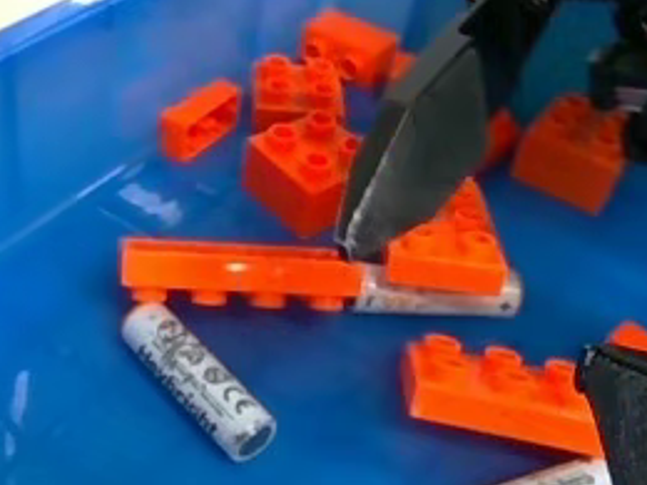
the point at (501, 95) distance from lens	213 mm
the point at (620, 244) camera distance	320 mm
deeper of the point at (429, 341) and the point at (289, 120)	the point at (289, 120)
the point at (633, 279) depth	308 mm
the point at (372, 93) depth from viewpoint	355 mm
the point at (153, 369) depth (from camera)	236 mm
